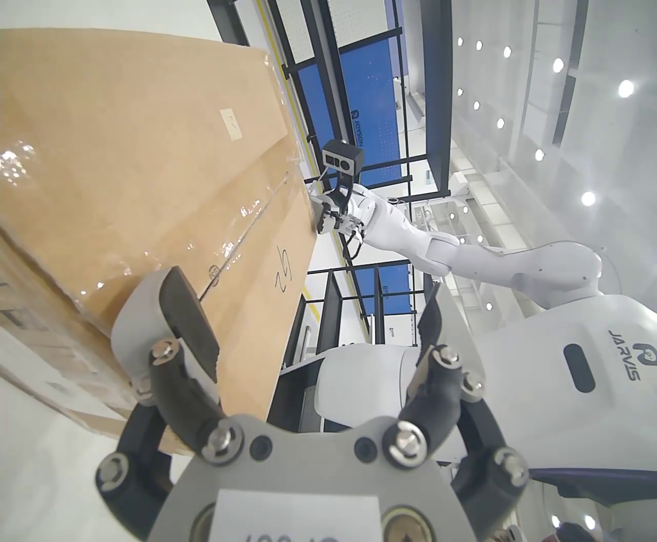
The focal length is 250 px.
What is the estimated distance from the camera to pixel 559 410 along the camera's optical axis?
0.990 feet

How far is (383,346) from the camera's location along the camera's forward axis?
56.7 cm

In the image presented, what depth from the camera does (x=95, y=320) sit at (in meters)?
0.077

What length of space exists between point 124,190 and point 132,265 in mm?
30

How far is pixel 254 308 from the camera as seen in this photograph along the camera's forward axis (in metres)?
0.188

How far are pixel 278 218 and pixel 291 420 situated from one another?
2.158ft

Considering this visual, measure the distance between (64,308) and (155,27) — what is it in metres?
0.436

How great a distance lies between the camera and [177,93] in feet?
0.415

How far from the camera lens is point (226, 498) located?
47 mm

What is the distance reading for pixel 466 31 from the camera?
4.117 metres

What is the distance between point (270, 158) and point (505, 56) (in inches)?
239.49

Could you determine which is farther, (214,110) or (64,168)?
(214,110)

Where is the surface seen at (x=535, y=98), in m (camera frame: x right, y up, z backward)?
(3.568, 2.842, -3.614)

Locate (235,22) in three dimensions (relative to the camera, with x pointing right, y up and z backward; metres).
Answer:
(-0.303, 0.969, -0.876)

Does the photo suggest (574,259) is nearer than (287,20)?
Yes

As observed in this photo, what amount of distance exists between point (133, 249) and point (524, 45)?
19.758ft

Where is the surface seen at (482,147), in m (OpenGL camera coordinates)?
(3.429, 2.596, -4.813)

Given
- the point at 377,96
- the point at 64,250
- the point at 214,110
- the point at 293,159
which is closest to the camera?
the point at 64,250

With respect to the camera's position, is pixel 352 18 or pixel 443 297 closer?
pixel 443 297

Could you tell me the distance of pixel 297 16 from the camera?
6.945ft

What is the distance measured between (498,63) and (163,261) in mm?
6340

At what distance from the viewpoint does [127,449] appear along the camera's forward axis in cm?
6.5

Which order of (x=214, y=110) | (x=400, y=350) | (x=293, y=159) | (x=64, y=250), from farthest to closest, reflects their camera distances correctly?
(x=400, y=350)
(x=293, y=159)
(x=214, y=110)
(x=64, y=250)
